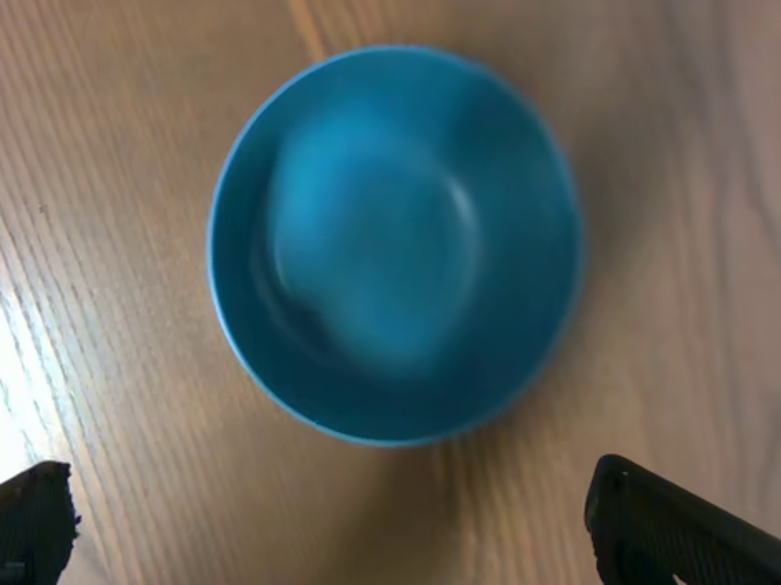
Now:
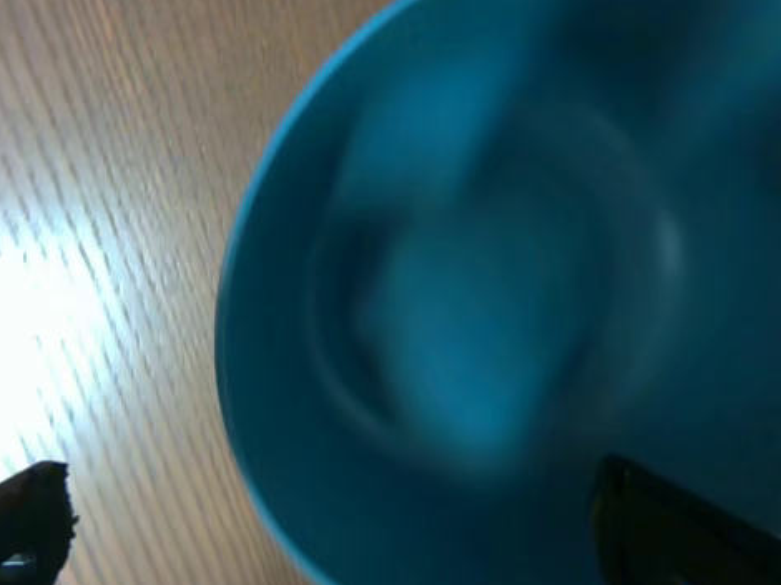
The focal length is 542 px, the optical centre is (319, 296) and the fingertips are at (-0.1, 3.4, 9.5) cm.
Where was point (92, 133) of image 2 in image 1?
[116, 158]
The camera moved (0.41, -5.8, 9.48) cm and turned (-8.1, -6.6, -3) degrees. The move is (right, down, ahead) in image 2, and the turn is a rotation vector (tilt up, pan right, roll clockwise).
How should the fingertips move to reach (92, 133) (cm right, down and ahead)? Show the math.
In image 1: (116, 158)
Lens distortion: small
With the camera's turn undone = (116, 158) rotated by (8.1, 6.6, 3) degrees = (186, 70)
Shift in x = 186 - 92 = 94 px
Pixels from centre = 186 - 319 = -133 px
Depth = (focal length * move right - pixels from centre * move ahead) / shift = (542 * 0.41 - (-133) * 9.48) / 94 = (222.22 - (-1260.84)) / 94 = 1483.06 / 94 = 15.8 cm
Right of the camera = (x - centre x) * depth / focal length = (92 - 319) * 15.8 / 542 = -6.6 cm
Down from the camera = (y - centre y) * depth / focal length = (133 - 296) * 15.8 / 542 = -4.8 cm
From the fingertips = (right, down, depth) - fingertips = (-6.6, -4.8, 15.8) - (-0.1, 3.4, 9.5) = (-6.5, -8.2, 6.3) cm
Between the fingers? no
